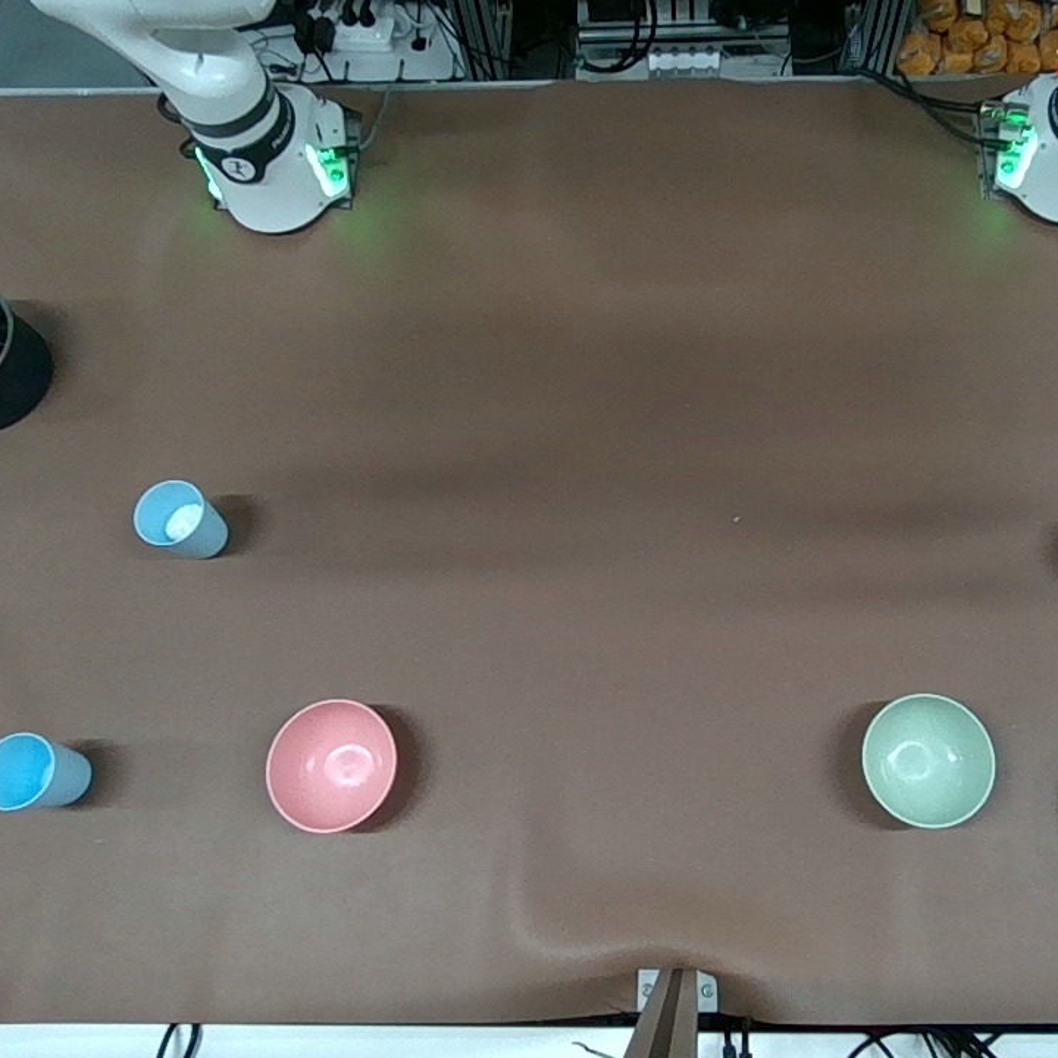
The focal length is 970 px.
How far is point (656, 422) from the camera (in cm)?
116.5
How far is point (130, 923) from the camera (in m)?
0.990
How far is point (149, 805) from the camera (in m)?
1.031
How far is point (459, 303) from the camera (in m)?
1.237
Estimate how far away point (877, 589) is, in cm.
109.4
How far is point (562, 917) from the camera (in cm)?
97.3
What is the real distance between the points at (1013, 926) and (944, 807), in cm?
13.1
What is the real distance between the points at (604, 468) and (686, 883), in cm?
47.3
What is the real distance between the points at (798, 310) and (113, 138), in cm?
97.3
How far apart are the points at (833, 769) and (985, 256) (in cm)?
68.3
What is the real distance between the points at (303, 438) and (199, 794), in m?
0.424
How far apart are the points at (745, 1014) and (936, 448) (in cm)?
65.3
